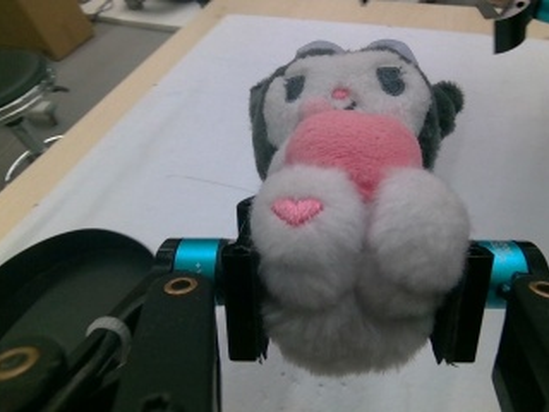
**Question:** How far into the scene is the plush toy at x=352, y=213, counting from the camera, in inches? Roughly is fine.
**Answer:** 3 inches

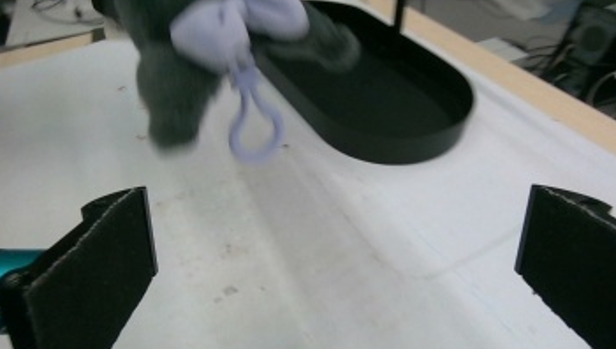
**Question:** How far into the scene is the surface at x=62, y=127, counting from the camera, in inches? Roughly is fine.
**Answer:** 15 inches

